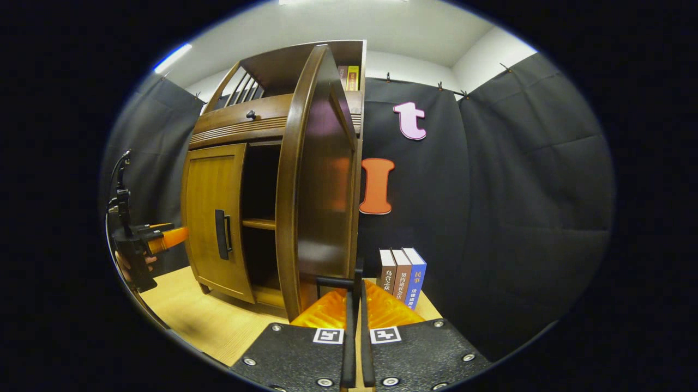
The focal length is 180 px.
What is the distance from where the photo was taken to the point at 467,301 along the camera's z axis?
72.0cm

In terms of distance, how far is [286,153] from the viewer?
0.108m

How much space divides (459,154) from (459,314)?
3.807 ft

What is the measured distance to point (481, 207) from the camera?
0.798 meters

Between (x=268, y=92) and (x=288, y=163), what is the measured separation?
3.613 feet

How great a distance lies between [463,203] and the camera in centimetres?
85.8

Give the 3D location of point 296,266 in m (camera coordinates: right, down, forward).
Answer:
(-0.036, 0.050, 0.106)

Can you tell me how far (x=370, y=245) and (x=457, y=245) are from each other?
522 millimetres

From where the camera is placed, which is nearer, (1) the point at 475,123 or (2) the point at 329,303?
(2) the point at 329,303

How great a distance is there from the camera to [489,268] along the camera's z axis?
0.671m

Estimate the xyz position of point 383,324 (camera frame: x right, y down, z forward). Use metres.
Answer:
(0.017, 0.073, 0.068)

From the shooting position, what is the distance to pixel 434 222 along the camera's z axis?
2.882 feet

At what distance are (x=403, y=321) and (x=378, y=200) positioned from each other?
0.845 m

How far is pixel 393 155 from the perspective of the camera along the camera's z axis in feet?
2.945

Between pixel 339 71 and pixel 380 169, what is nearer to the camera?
pixel 339 71

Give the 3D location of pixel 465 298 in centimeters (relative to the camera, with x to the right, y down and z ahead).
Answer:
(71.1, 68.6, 74.2)

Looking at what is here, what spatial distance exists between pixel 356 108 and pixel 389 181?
0.573 meters

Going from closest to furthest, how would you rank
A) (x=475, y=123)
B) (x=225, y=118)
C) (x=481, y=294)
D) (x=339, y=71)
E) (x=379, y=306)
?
(x=379, y=306)
(x=225, y=118)
(x=339, y=71)
(x=481, y=294)
(x=475, y=123)

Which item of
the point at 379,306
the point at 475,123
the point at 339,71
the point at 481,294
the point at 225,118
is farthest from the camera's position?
the point at 475,123

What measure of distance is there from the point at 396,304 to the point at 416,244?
34.93 inches

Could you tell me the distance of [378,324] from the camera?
0.225 ft

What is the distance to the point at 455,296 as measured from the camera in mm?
802

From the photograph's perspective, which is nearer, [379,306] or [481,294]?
[379,306]
